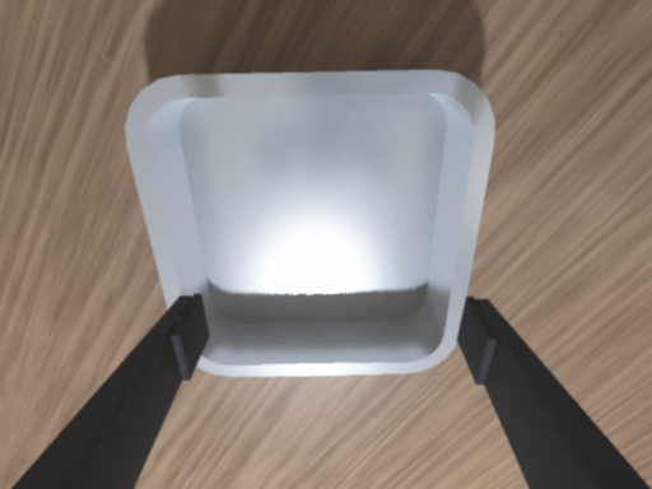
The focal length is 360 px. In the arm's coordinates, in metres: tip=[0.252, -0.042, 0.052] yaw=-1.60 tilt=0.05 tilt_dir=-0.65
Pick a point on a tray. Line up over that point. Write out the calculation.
Tray: at (315, 213)
Where the gripper would land: (328, 213)
Offset right in the image ≈ -0.007 m
Offset up in the image ≈ 0.000 m
Image right, in the arm's axes = (cos(yaw), sin(yaw)) = (cos(-1.60), sin(-1.60)) = (-0.029, -1.000)
Image up, in the arm's axes = (-sin(yaw), cos(yaw)) = (1.000, -0.029)
Move = offset right × image right + offset up × image up = -0.007 × (-0.029, -1.000) + 0.000 × (1.000, -0.029) = (0.000, 0.007) m
New position = tip + move = (0.252, -0.042) + (0.000, 0.007) = (0.252, -0.035) m
Distance to move = √(0.000² + 0.007²) = 0.007 m
Lined up before the move (within 0.02 m)? 0.007 < 0.02, so yes
